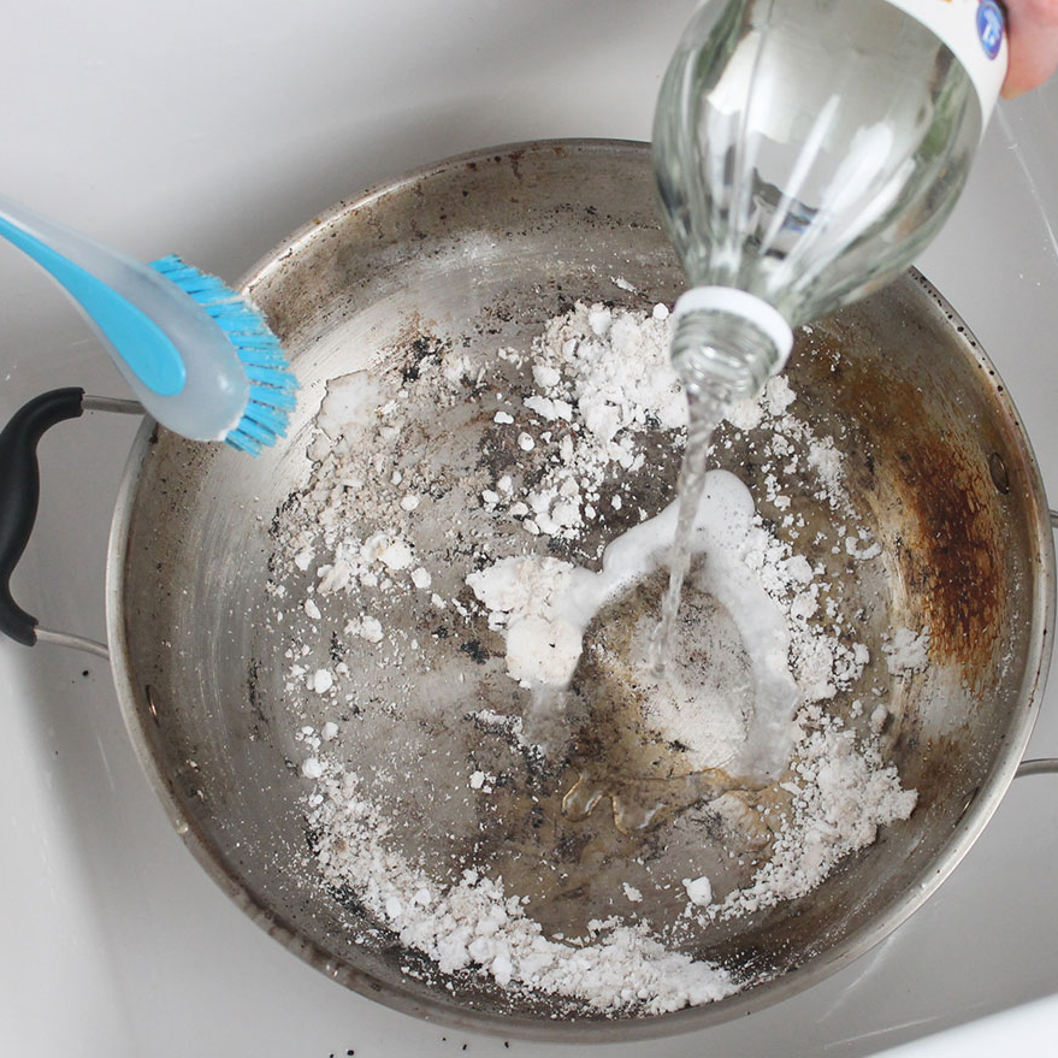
Estimate the distance from the camera to the pan side handle at (18, 512).
=> I'd estimate 49.9 centimeters.
How far is the stainless steel pan at (504, 296) located from the pan side handle at (18, 512)?
=> About 18.4 centimeters, straight-line.
Give me the range from the camera to the stainless steel pan.
=> Maybe 57.7 centimeters.
